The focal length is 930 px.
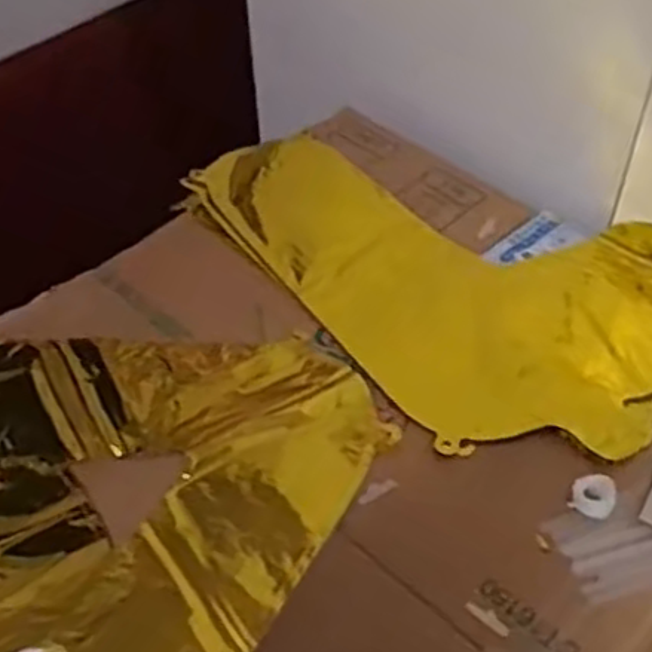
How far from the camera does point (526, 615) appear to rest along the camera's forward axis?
1.751ft

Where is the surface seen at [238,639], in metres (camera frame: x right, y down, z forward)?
(-0.051, 0.182, 0.527)

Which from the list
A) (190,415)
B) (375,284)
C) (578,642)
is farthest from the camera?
(375,284)

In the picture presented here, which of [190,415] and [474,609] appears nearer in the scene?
[474,609]

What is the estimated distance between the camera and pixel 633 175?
2.251 ft

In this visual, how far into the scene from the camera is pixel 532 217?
0.759 m

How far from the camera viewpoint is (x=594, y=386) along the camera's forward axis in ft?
2.087

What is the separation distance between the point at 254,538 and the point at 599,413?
0.244 metres

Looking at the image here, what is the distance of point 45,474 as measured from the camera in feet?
1.989

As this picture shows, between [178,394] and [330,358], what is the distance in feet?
0.357

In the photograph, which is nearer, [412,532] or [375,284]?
[412,532]

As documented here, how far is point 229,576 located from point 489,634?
0.514ft

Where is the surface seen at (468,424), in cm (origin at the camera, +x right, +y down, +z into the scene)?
(9.5, 6.6, 61.7)

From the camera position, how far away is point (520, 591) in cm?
54.2

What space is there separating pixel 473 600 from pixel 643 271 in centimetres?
31.3

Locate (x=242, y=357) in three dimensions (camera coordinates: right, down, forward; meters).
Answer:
(-0.060, 0.023, 0.666)

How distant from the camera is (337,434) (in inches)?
24.00

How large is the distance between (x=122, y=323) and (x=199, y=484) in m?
0.213

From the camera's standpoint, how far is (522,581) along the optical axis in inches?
21.46

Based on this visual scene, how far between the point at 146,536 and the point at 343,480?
5.05 inches

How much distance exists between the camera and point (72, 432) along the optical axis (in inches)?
24.61

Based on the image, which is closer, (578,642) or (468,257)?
(578,642)

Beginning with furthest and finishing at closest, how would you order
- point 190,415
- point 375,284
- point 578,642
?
point 375,284
point 190,415
point 578,642
